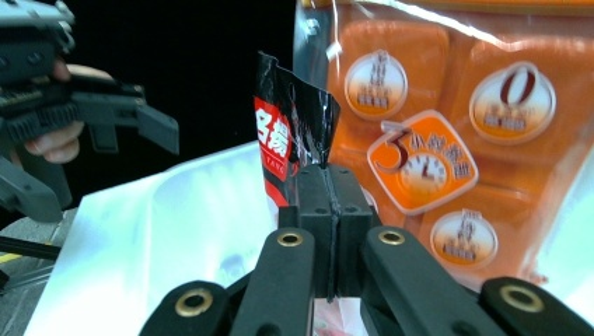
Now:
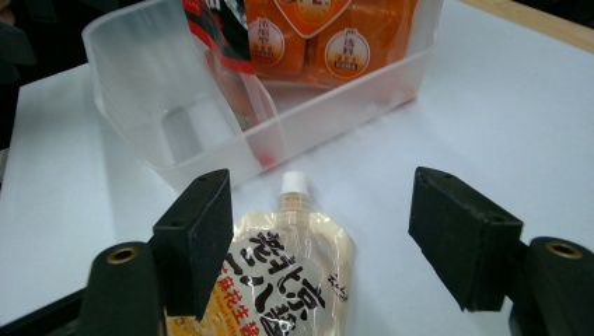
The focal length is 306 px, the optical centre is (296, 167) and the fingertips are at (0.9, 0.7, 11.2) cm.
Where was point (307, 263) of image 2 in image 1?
out of view
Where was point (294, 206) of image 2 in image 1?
out of view
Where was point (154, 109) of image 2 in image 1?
[208, 256]
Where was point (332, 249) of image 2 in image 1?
out of view
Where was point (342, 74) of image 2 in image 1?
[453, 261]
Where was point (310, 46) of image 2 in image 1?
[411, 223]
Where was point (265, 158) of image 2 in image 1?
out of view
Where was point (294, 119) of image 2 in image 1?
out of view
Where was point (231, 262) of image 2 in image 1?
out of view
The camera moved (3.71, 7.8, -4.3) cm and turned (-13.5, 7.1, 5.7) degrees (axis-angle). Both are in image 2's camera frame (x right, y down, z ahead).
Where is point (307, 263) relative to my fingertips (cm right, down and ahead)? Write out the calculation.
Same point in image 1: out of view, so can't triangulate
Estimated depth ≈ 17.4 cm
Right of the camera = (x - centre x) * depth / focal length = (307 - 296) * 17.4 / 306 = 0.6 cm
Down from the camera = (y - centre y) * depth / focal length = (263 - 167) * 17.4 / 306 = 5.5 cm
Offset = (right, down, depth) - fingertips = (0.6, 5.5, 17.4) - (0.9, 0.7, 11.2) = (-0.3, 4.8, 6.2) cm
If I closed now, would that point be between the fingertips? no
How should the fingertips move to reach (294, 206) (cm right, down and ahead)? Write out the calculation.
Same point in image 1: out of view, so can't triangulate
Estimated depth ≈ 19.0 cm
Right of the camera = (x - centre x) * depth / focal length = (294 - 296) * 19.0 / 306 = -0.1 cm
Down from the camera = (y - centre y) * depth / focal length = (206 - 167) * 19.0 / 306 = 2.4 cm
Offset = (right, down, depth) - fingertips = (-0.1, 2.4, 19.0) - (0.9, 0.7, 11.2) = (-1.0, 1.7, 7.8) cm
If I closed now, would that point be between the fingertips? no
